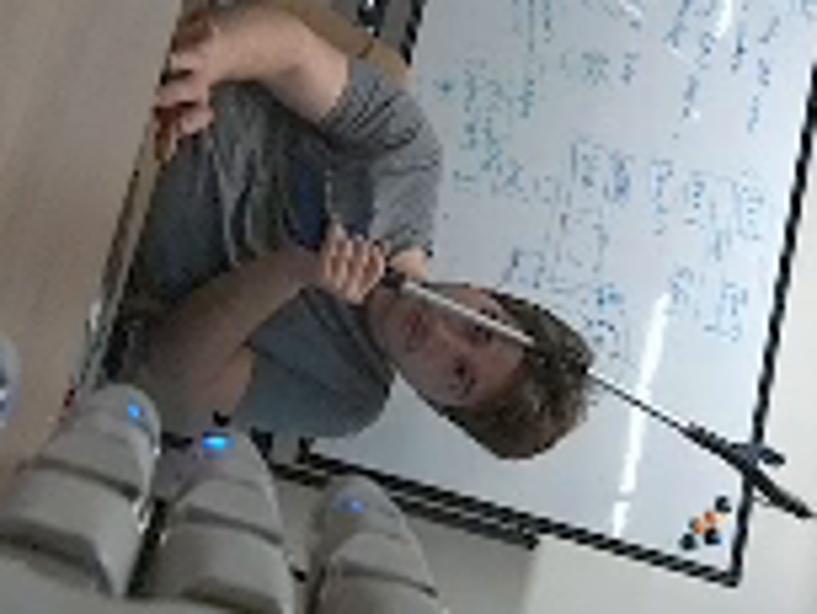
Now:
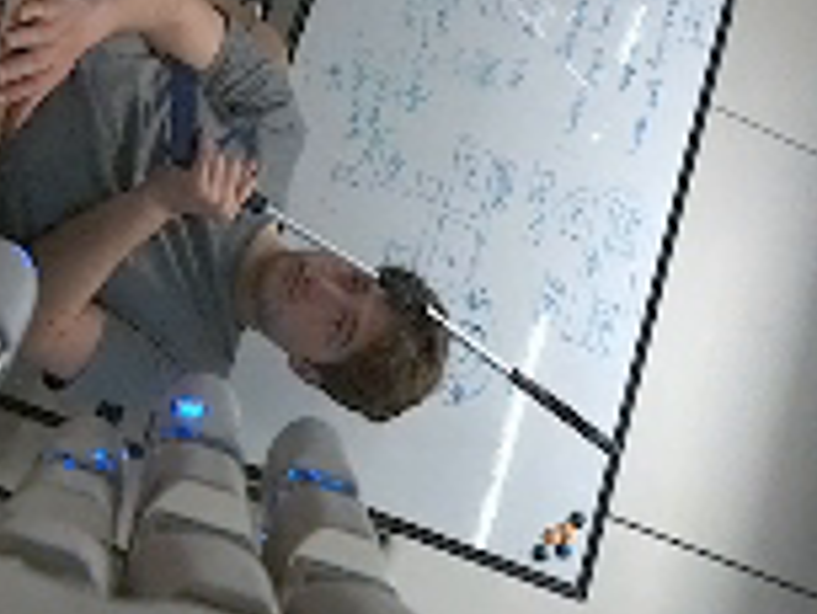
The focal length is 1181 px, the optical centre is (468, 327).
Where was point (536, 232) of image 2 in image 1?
[659, 222]
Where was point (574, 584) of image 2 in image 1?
[725, 570]
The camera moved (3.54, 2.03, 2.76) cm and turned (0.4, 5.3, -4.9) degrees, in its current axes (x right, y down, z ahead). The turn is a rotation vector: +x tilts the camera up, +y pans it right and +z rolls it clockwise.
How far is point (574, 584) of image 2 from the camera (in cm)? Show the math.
Match in image 1: (725, 570)
Lens distortion: small, but non-square pixels can throw off triangulation
Depth: about 212.9 cm
